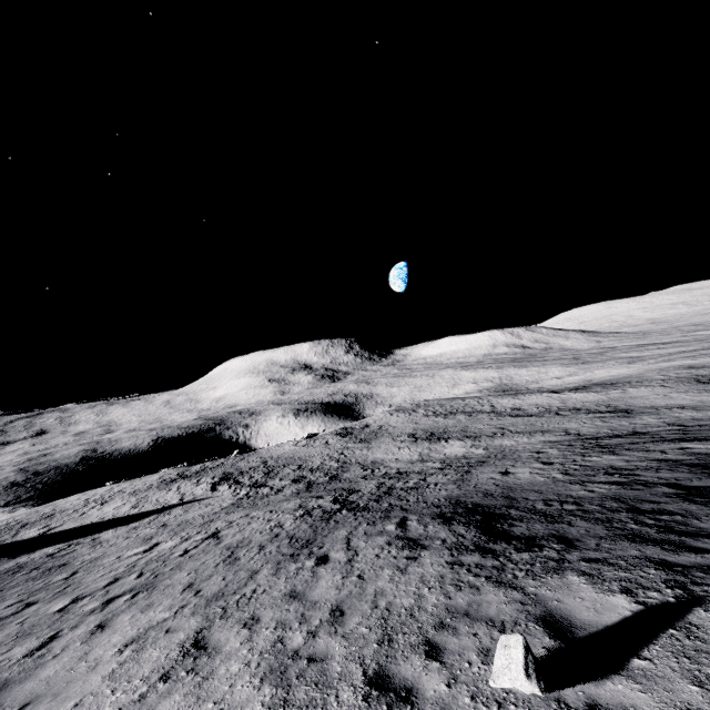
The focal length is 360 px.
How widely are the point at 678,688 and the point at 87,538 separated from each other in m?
30.9

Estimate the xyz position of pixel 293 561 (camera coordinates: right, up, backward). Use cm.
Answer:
(-189, -634, -1088)

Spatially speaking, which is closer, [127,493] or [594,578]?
[594,578]

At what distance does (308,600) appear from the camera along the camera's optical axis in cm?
809

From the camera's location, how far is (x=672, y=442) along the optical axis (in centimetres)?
2027

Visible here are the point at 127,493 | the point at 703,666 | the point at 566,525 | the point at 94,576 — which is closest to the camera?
the point at 703,666

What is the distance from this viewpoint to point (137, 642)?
7750 millimetres

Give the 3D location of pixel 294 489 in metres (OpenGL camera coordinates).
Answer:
(-4.78, -10.66, -28.08)

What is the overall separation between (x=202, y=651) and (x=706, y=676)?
7759mm

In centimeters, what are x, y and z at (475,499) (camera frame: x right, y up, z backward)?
(489, -588, -1443)

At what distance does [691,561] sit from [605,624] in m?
2.83

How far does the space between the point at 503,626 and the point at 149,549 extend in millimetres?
16604

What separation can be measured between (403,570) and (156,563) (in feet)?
34.6

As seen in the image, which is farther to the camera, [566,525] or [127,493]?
[127,493]

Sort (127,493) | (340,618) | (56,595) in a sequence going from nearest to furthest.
(340,618), (56,595), (127,493)

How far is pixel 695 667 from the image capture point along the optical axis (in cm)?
421

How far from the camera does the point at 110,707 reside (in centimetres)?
578

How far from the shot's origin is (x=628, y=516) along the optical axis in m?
9.78

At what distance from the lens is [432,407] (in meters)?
67.4

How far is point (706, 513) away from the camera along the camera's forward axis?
9.07 m

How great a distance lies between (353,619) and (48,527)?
35435mm

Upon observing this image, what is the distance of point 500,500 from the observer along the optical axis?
13.7m

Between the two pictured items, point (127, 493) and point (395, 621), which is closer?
point (395, 621)
